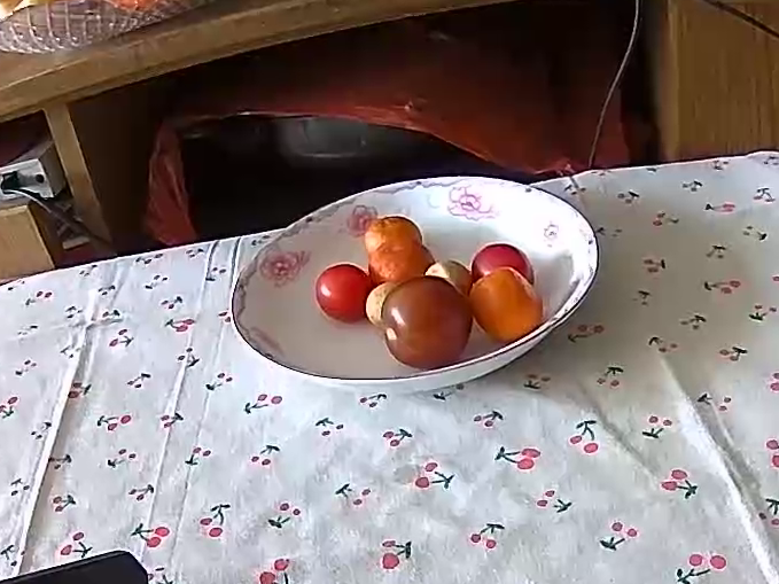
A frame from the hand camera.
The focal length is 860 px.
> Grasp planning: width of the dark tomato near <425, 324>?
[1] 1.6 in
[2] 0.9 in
1
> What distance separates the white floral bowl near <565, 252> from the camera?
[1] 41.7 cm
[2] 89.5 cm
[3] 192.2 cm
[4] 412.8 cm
1
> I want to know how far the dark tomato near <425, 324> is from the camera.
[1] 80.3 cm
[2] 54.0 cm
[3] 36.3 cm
3
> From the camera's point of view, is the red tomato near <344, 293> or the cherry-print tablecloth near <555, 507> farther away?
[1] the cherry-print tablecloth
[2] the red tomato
2
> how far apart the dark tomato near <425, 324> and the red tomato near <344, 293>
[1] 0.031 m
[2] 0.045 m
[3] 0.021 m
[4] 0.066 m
4
